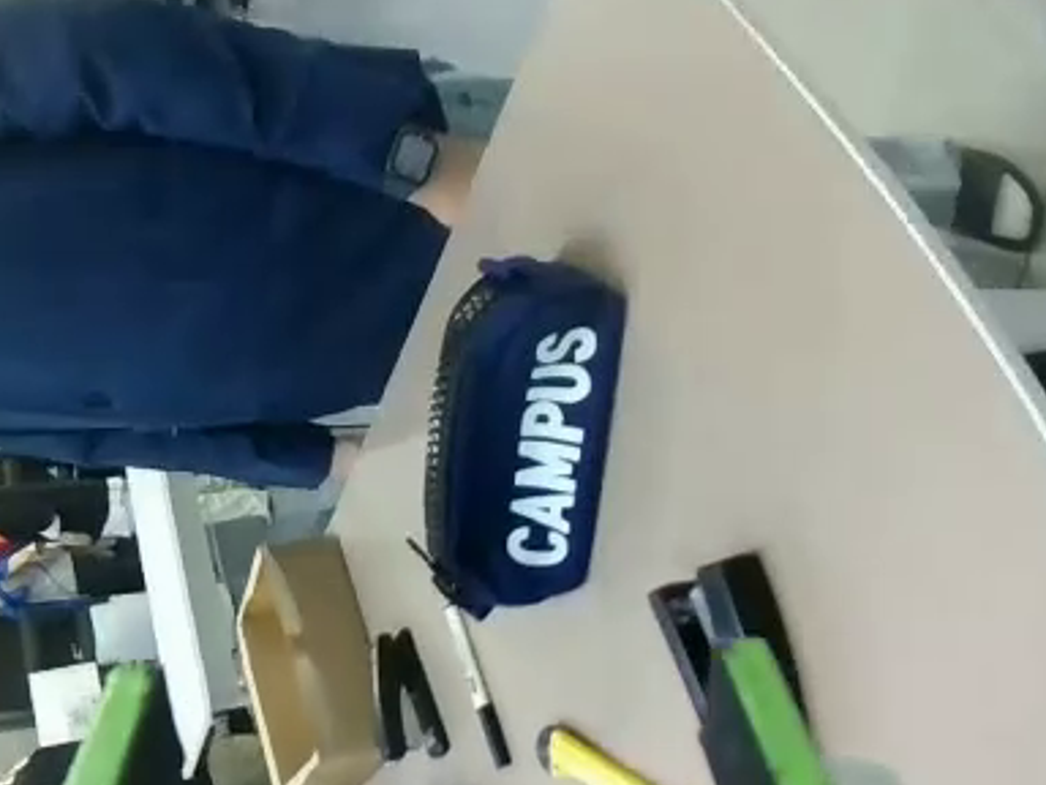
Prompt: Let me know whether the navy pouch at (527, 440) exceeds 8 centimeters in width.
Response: yes

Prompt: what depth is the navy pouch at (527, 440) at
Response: about 555 millimeters

